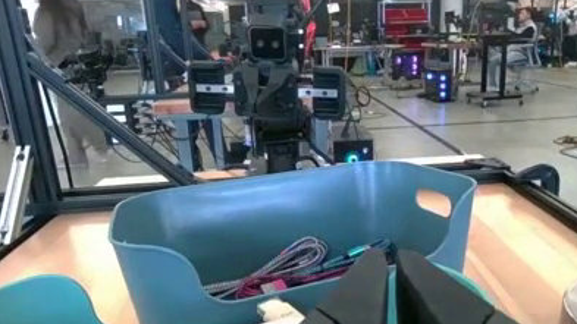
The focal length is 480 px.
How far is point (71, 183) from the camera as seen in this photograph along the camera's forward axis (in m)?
0.84

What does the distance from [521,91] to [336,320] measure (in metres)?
5.79

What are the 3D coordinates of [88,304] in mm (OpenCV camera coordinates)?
(-118, 86, 297)

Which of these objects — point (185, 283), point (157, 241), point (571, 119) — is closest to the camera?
point (185, 283)

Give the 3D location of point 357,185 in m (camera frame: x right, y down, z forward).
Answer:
(0.073, 0.025, 0.495)

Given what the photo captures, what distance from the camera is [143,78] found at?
2.51 meters

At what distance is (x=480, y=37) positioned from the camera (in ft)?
16.00

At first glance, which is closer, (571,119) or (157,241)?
(157,241)

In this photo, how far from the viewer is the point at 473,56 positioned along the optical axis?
524.1 cm

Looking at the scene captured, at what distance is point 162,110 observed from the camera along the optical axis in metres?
2.02

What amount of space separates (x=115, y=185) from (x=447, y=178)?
0.59 metres

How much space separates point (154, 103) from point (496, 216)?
5.476ft

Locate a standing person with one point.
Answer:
(55, 37)

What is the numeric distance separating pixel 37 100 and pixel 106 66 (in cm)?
150.6

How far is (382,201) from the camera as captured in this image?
0.49 metres

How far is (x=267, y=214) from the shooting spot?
0.48 m

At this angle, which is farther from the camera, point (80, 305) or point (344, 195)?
point (344, 195)

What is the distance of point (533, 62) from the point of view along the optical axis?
5055mm
